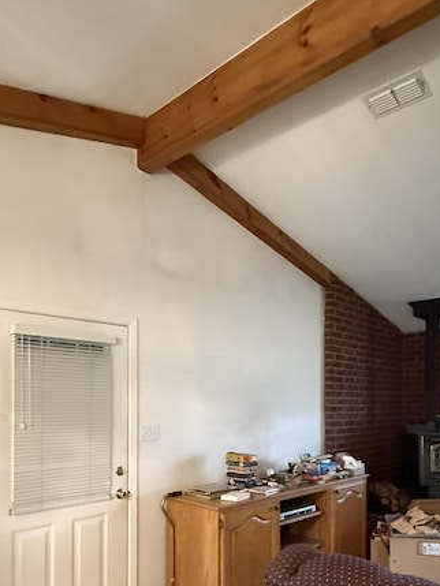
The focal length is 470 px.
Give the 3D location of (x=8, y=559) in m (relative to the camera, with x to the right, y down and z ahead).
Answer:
(-1.16, 1.46, 2.36)

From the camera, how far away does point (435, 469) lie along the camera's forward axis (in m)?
4.54

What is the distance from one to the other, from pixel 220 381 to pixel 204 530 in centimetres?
121

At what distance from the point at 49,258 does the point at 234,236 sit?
64.1 inches

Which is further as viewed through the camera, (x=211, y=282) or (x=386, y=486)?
(x=386, y=486)

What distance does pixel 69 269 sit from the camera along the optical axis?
2.98m

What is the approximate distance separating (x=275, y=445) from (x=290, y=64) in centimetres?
281

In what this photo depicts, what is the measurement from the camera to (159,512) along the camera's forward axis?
3.01m

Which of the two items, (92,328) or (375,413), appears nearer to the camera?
(92,328)

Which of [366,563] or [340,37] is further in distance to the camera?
[340,37]

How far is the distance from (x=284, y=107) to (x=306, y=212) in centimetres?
110

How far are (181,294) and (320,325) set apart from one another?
1825 mm

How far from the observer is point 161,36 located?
2538 mm

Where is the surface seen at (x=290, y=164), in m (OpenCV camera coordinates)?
(0.51, -0.84, 3.66)

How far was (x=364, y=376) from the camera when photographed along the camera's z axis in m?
5.23

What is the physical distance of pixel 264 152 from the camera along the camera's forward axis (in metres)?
3.62

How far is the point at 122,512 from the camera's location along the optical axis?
2853 millimetres

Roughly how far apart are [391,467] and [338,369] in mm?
1636

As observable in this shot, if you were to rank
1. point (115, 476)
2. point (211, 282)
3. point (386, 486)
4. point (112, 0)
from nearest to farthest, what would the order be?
point (112, 0), point (115, 476), point (211, 282), point (386, 486)

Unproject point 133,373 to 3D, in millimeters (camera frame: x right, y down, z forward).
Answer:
(-572, 564, 3116)

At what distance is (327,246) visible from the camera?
4.56 meters

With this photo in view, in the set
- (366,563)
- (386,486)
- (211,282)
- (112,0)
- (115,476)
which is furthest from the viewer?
(386,486)

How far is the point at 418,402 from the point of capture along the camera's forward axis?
5.72 metres
